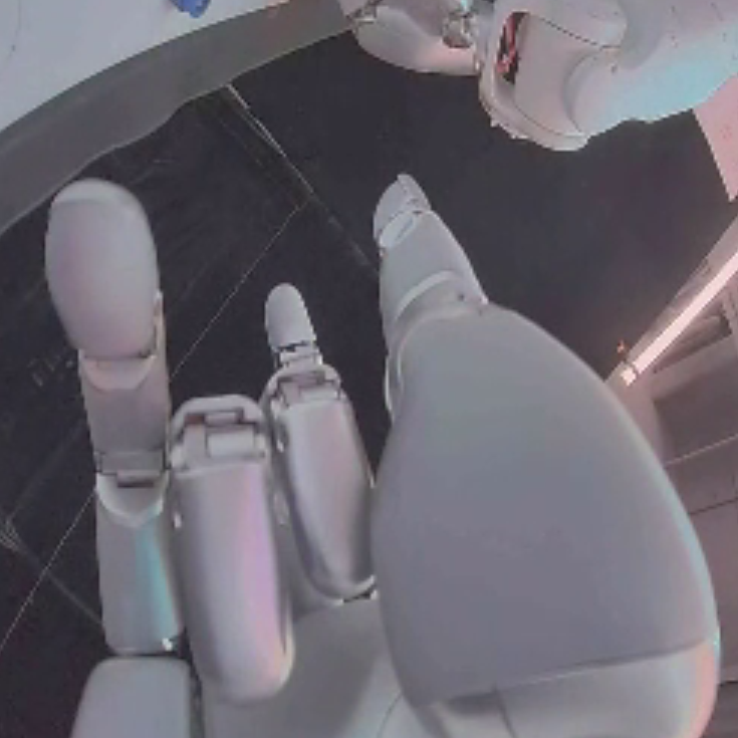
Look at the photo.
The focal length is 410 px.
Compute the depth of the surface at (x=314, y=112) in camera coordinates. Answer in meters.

Somewhere near 0.971 m.

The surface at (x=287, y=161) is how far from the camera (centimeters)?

Maybe 102.6 cm.

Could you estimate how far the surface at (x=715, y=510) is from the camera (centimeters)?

209.3 cm.

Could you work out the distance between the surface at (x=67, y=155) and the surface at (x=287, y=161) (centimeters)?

85.8 cm

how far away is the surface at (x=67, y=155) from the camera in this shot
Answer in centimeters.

23.2 cm, roughly.

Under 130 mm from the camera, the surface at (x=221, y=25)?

no

